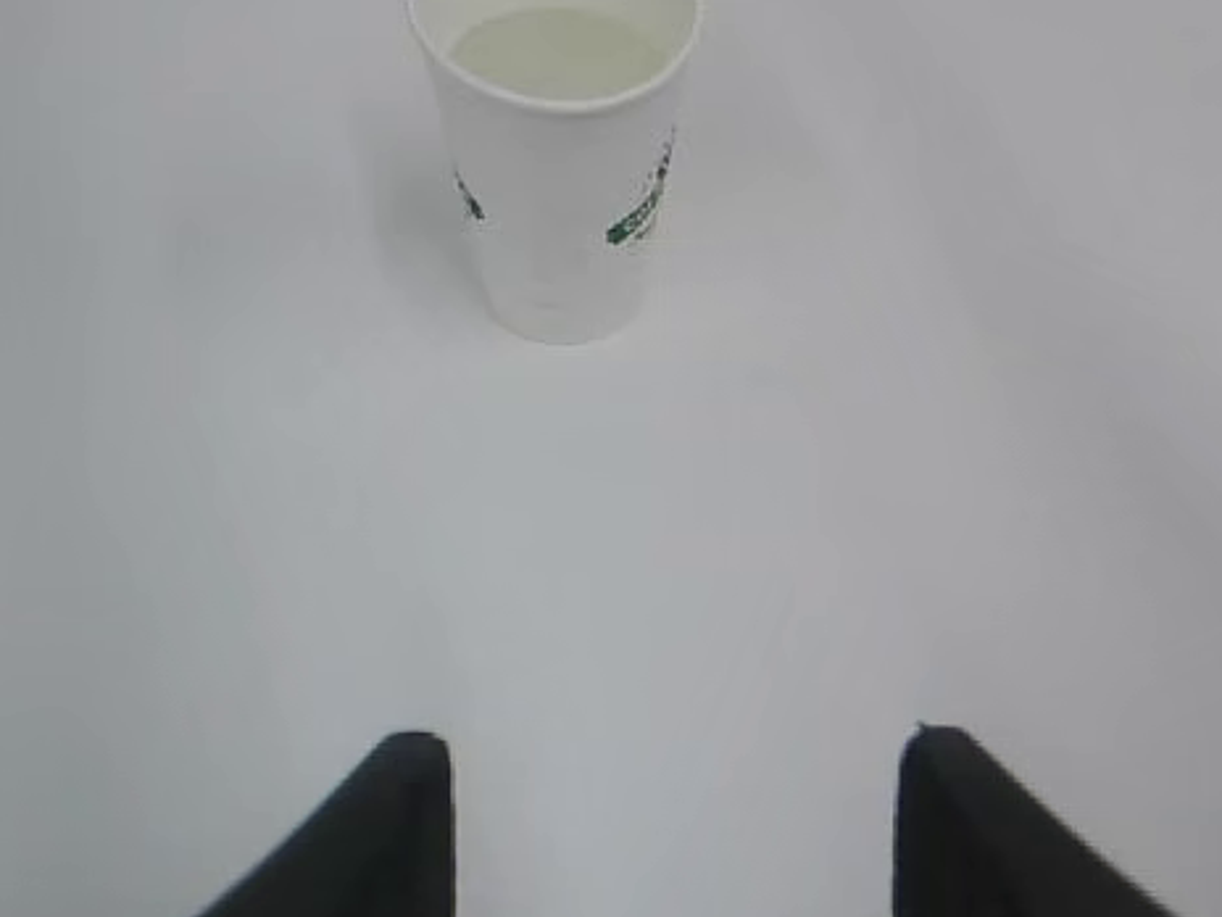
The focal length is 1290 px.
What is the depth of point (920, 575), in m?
0.36
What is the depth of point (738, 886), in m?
0.31
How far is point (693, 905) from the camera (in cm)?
30.9
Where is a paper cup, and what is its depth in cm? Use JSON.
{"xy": [557, 125], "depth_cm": 30.9}
